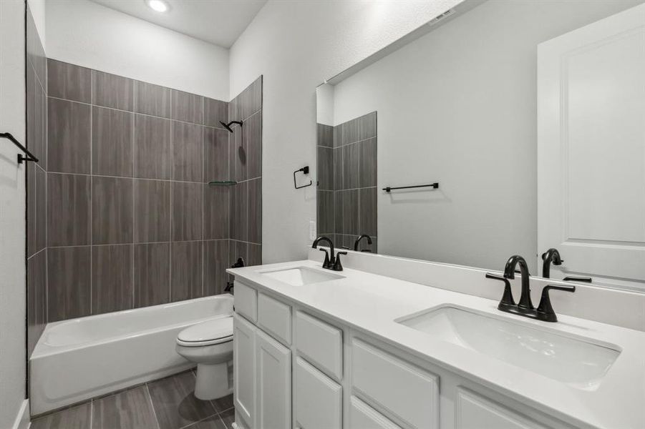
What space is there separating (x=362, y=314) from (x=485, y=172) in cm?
68

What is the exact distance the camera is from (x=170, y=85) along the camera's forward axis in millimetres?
2809

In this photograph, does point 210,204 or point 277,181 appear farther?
point 210,204

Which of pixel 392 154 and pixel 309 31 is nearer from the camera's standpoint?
pixel 392 154

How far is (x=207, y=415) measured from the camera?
1.86 m

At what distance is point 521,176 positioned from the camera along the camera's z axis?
3.26ft

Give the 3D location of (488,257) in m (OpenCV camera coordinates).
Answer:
(0.60, 0.16, 1.09)

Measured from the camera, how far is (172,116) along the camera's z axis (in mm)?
2805

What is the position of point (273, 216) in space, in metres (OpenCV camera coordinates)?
(-0.39, 0.01, 2.41)

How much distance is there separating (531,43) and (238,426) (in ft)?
7.21

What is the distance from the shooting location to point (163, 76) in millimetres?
2775

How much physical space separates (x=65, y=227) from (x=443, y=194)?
274 centimetres

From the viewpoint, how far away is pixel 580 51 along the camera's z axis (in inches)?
34.4

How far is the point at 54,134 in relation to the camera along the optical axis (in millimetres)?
2279

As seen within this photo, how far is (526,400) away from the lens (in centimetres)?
50

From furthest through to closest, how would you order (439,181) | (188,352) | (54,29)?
(54,29)
(188,352)
(439,181)

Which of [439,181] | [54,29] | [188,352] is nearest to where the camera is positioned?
[439,181]

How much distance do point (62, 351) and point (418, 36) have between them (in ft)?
8.98

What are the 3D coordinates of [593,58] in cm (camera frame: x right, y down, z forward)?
(77, -44, 85)

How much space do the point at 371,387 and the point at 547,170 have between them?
2.76 ft

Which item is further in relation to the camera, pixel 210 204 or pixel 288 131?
pixel 210 204

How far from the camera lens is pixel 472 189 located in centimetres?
113

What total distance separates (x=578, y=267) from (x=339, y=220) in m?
1.12
